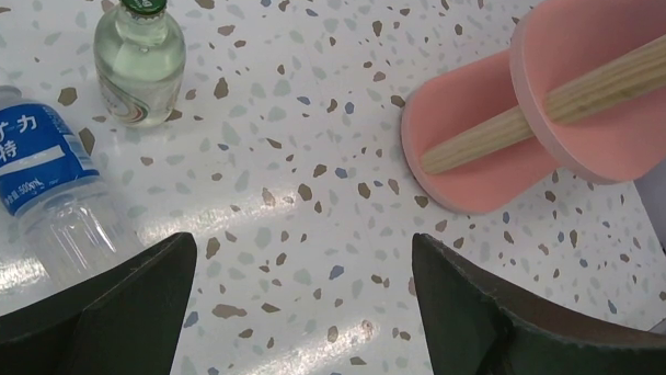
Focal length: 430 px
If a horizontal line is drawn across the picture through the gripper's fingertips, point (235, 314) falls below it.
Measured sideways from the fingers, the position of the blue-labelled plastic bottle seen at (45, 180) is 19.2 cm to the left.
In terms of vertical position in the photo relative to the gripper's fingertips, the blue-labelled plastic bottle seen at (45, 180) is further up.
